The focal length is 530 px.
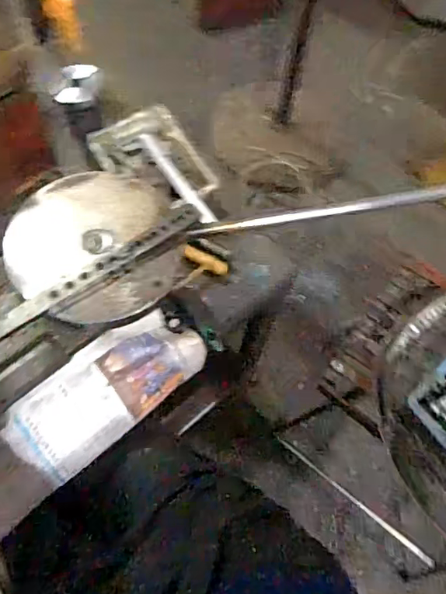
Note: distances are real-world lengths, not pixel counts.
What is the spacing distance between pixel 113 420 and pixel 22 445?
104 millimetres

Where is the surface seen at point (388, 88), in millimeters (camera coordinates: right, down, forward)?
(506, -642, 1622)

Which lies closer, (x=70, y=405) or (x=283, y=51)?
(x=70, y=405)

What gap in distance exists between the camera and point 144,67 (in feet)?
7.054

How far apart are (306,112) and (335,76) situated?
137mm

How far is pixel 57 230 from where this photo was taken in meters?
0.573

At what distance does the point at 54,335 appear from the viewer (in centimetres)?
58.6

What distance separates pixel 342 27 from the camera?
5.272ft

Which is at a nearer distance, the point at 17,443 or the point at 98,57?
the point at 17,443

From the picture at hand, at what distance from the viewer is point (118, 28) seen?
2048mm

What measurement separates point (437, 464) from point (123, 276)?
1.590 ft

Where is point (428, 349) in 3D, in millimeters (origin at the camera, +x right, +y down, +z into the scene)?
(292, 75, 765)

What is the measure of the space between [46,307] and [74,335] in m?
0.064

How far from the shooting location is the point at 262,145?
183.7 cm

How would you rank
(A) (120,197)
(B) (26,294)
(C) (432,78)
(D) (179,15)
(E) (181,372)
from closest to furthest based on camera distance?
(B) (26,294) < (A) (120,197) < (E) (181,372) < (C) (432,78) < (D) (179,15)

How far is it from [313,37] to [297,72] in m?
0.110

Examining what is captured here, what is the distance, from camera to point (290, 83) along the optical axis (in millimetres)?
1690

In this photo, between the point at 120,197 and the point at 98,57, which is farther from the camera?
the point at 98,57

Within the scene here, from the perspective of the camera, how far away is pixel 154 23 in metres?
2.048

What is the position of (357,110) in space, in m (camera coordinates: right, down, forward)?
(0.421, -0.587, 1.661)

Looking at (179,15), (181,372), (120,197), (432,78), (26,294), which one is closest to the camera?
(26,294)

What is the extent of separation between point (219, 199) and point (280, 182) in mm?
215

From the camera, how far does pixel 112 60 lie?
2136 millimetres
